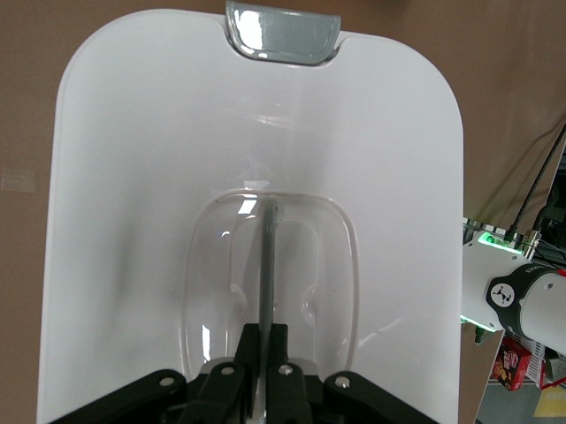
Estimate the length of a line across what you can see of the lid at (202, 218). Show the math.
True size ≈ 22.3 cm
Opposite edges: (48, 215), (461, 224)
Apparent size = sqrt((461 - 48)^2 + (224 - 215)^2) = 413 px
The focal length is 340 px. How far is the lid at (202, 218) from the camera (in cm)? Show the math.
Depth = focal length * true size / apparent size = 340 * 22.3 / 413 = 18.4 cm
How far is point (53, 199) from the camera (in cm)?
16.6
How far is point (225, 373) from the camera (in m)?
0.115
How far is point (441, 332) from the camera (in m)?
0.205
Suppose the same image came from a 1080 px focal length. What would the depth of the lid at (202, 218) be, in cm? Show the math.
Depth = focal length * true size / apparent size = 1080 * 22.3 / 413 = 58.3 cm
